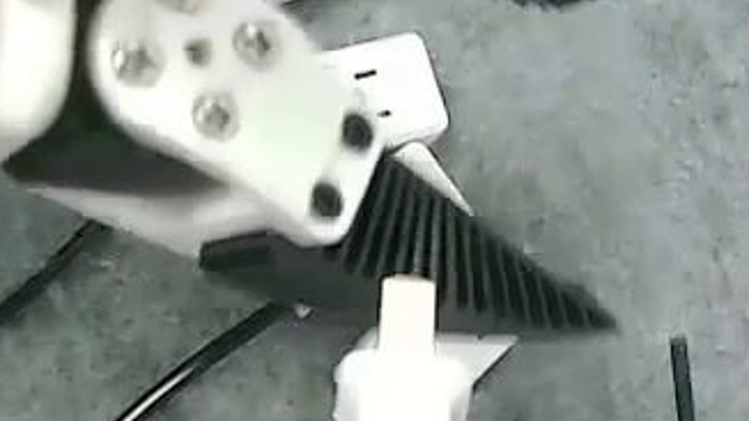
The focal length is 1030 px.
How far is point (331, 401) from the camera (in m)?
0.30
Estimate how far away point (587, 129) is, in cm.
32.8
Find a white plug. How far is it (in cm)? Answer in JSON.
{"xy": [391, 70], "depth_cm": 29.5}
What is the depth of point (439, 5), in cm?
31.7
